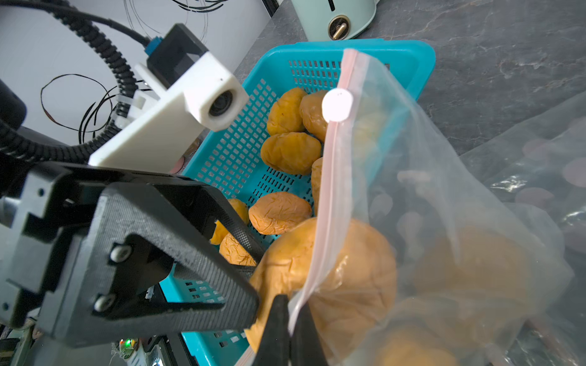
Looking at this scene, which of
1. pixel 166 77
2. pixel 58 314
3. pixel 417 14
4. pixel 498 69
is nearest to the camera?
pixel 58 314

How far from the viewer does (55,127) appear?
0.461 m

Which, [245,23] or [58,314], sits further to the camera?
[245,23]

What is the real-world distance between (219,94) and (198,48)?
0.95 inches

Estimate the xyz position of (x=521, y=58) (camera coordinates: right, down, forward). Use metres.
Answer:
(0.276, -0.140, 0.260)

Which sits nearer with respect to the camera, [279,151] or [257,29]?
[279,151]

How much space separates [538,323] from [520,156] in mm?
143

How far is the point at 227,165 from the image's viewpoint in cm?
36.4

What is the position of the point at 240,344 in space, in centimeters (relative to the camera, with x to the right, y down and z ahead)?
(-5.1, 14.6, 20.3)

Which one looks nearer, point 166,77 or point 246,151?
point 166,77

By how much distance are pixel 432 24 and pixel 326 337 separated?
44.6 cm

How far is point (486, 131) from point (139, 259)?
13.39 inches

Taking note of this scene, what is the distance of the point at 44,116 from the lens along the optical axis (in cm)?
44.5

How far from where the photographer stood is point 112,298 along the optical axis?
9.0 centimetres

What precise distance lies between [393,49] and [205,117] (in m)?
0.212

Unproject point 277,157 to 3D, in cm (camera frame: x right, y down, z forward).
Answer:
(-2.4, -3.5, 31.1)

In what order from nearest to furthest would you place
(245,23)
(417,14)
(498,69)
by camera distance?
(498,69)
(417,14)
(245,23)

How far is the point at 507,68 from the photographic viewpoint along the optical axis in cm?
26.3

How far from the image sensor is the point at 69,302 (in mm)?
84

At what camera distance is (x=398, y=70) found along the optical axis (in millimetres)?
236

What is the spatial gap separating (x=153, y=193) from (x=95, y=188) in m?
0.023

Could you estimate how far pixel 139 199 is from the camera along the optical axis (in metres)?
0.090

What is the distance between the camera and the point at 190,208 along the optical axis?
14.8cm
